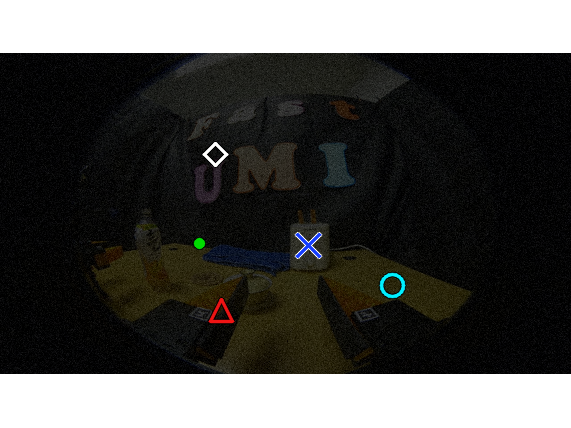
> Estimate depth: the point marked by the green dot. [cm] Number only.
89.2
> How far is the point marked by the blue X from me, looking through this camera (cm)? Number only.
44.8
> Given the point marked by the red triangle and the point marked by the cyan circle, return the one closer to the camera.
point marked by the red triangle
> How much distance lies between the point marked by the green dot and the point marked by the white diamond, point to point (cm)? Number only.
76.2
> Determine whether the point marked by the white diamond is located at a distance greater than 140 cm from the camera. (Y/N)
N
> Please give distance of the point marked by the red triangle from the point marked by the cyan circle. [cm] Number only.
38.3
